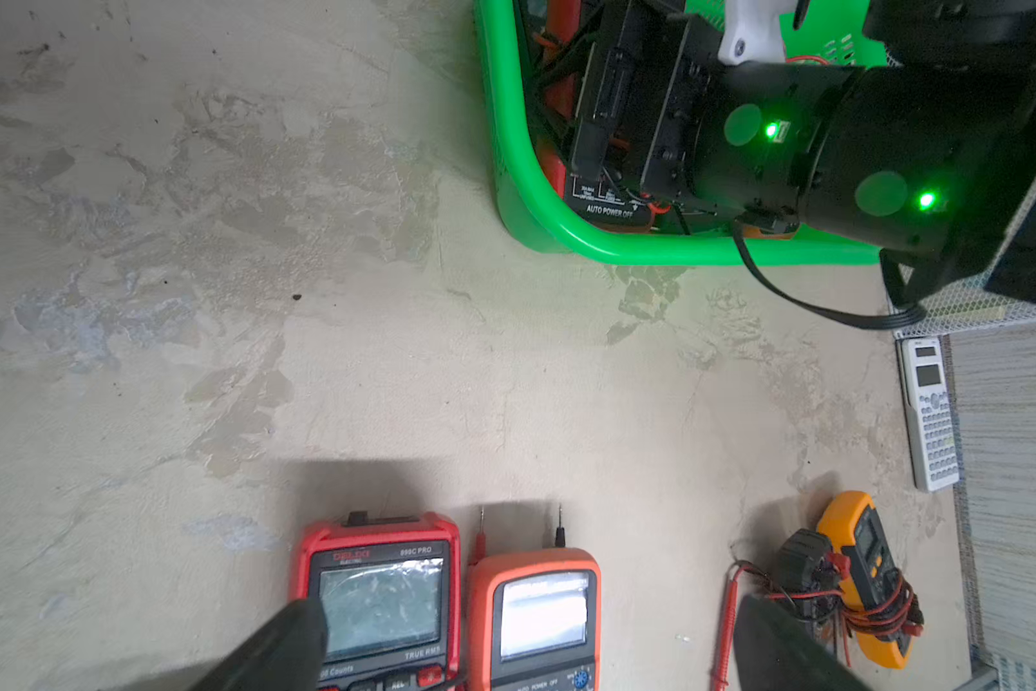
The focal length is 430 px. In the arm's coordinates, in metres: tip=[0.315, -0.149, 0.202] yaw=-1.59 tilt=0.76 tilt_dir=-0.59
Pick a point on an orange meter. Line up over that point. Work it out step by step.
Orange meter: pixel (533, 602)
Going straight down, the gripper lands at: (403, 520)
Gap right in the image ≈ 0.073 m
Gap up in the image ≈ -0.048 m
Image right, in the arm's axes = (cos(yaw), sin(yaw)) = (cos(-1.59), sin(-1.59)) = (-0.019, -1.000)
Image up, in the arm's axes = (-sin(yaw), cos(yaw)) = (1.000, -0.019)
Move = gap right × image right + gap up × image up = 0.073 × (-0.019, -1.000) + (-0.048) × (1.000, -0.019) = (-0.049, -0.072) m
New position = tip + move = (0.315, -0.149) + (-0.049, -0.072) = (0.266, -0.221) m
Length of the move = √((-0.049)² + (-0.072)²) = 0.087 m
Lined up already (within 0.02 m)? 0.087 ≥ 0.02, so no
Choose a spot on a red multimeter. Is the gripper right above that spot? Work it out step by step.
Red multimeter: pixel (378, 567)
Going straight down, the gripper lands at: (403, 520)
Gap right in the image ≈ -0.012 m
Gap up in the image ≈ -0.019 m
Image right, in the arm's axes = (cos(yaw), sin(yaw)) = (cos(-1.59), sin(-1.59)) = (-0.019, -1.000)
Image up, in the arm's axes = (-sin(yaw), cos(yaw)) = (1.000, -0.019)
Move = gap right × image right + gap up × image up = -0.012 × (-0.019, -1.000) + (-0.019) × (1.000, -0.019) = (-0.019, 0.012) m
New position = tip + move = (0.315, -0.149) + (-0.019, 0.012) = (0.296, -0.137) m
Length of the move = √((-0.019)² + 0.012²) = 0.022 m
Lined up (within 0.02 m)? 0.022 ≥ 0.02, so no
